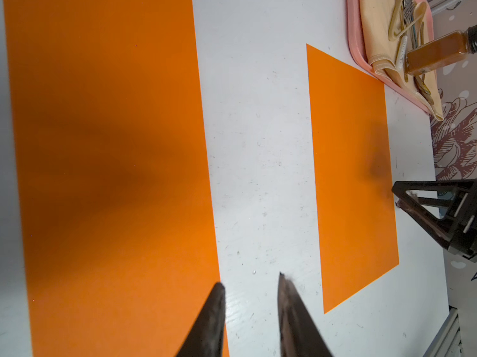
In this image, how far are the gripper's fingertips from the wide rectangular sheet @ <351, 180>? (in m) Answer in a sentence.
Distance from the claw tips to the wide rectangular sheet @ <351, 180> is estimated at 0.25 m.

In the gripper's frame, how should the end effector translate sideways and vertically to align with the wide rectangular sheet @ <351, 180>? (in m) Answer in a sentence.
The alignment correction needed for the wide rectangular sheet @ <351, 180> in the gripper's own frame is 0.14 m to the right and 0.06 m down.

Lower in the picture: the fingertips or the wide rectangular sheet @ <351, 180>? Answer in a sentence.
In the picture, the fingertips appear lower than the wide rectangular sheet @ <351, 180>.

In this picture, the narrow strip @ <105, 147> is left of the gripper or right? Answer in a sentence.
Relative to the end effector, the narrow strip @ <105, 147> falls on the left.

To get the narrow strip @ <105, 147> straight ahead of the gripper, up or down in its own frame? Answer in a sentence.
In gripper coordinates, the vertical direction toward the narrow strip @ <105, 147> is up.

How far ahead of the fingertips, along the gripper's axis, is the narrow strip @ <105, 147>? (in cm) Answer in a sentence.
Along the tool axis, the narrow strip @ <105, 147> sits beyond the tool tip by 6 cm.

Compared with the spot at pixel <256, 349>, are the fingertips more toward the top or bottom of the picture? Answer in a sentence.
The fingertips are nearer the top of the picture than the spot at pixel <256, 349>.

